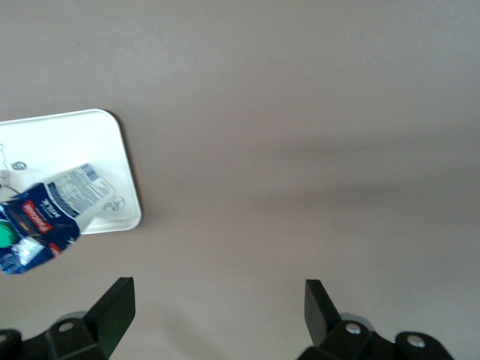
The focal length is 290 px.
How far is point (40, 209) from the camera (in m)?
0.393
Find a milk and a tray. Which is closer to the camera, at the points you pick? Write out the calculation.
Milk: at (46, 217), depth ≈ 39.5 cm
Tray: at (83, 142), depth ≈ 49.6 cm
Compare the depths: 39.5 < 49.6
Closer to the camera: milk
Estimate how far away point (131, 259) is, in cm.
57.0
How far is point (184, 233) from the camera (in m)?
0.548
